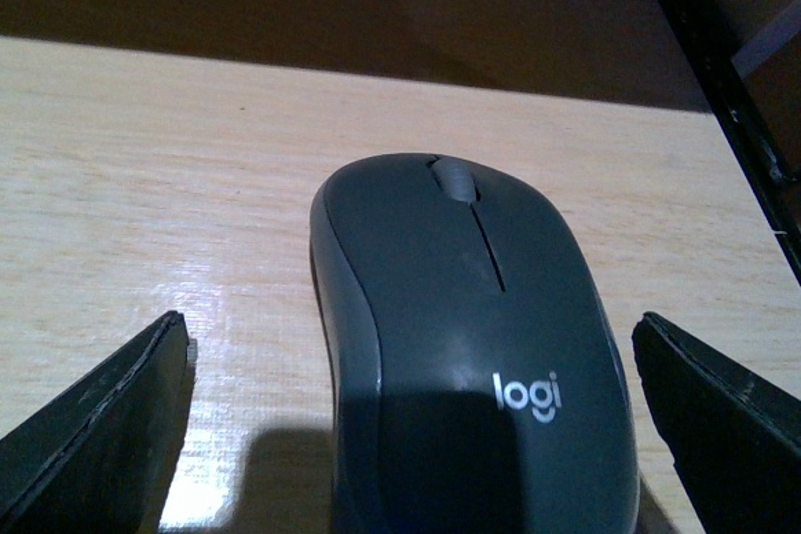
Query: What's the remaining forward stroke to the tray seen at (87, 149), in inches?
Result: 2.0
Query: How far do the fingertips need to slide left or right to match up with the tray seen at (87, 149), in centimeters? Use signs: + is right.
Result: -7.6
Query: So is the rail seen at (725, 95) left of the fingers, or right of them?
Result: right
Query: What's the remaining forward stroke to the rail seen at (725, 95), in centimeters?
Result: 11.1
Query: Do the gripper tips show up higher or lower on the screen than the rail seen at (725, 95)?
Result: lower
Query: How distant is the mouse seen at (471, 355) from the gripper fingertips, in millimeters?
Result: 16
